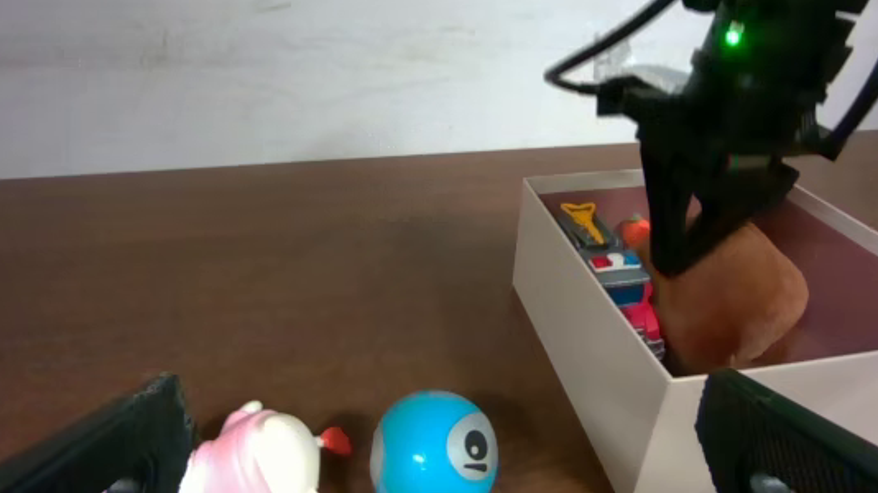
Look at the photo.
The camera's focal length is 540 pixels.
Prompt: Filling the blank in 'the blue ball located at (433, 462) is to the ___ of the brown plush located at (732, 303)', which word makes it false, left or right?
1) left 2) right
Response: 2

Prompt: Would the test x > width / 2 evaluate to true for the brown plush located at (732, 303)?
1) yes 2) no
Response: 1

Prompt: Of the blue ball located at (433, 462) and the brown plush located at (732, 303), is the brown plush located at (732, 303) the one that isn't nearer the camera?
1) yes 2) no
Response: 1

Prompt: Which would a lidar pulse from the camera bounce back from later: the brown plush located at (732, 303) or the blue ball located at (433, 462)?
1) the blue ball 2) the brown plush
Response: 2

